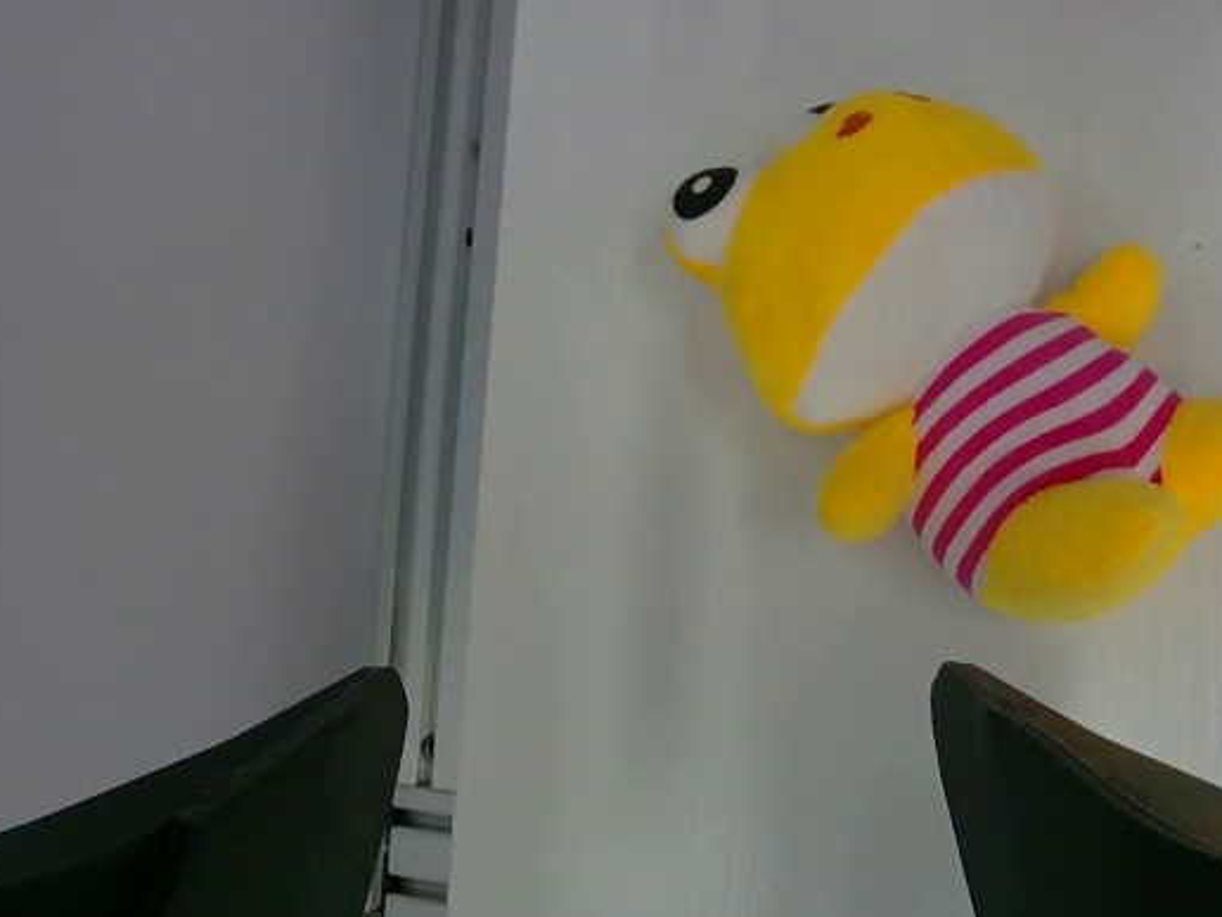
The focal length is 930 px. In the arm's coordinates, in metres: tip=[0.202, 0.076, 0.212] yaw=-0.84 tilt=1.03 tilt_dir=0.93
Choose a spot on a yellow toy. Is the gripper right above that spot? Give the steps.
Yellow toy: at (875, 261)
Spot straight below the gripper: (843, 688)
Error right in the picture ≈ 0.026 m
Error up in the picture ≈ 0.118 m
Picture right, in the arm's axes = (cos(yaw), sin(yaw)) = (cos(-0.84), sin(-0.84)) = (0.667, -0.745)
Picture up, in the arm's axes = (-sin(yaw), cos(yaw)) = (0.745, 0.667)
Move = error right * picture right + error up * picture up = 0.026 * (0.667, -0.745) + 0.118 * (0.745, 0.667) = (0.105, 0.059) m
New position = tip + move = (0.202, 0.076) + (0.105, 0.059) = (0.307, 0.135) m
Length of the move = sqrt(0.105^2 + 0.059^2) = 0.120 m
Lined up (within 0.02 m)? 0.120 >= 0.02, so no
